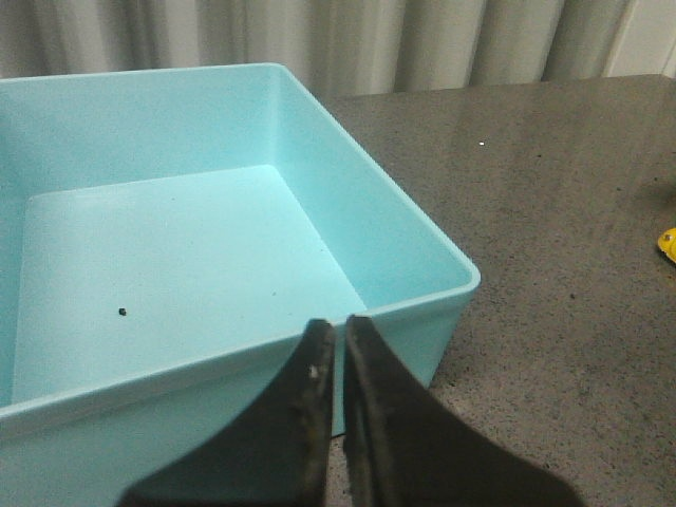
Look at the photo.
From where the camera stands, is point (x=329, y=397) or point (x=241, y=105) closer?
point (x=329, y=397)
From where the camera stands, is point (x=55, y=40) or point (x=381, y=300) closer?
point (x=381, y=300)
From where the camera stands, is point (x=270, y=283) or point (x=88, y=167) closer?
point (x=270, y=283)
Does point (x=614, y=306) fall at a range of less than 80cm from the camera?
yes
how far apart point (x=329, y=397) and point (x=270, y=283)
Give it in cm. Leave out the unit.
30.1
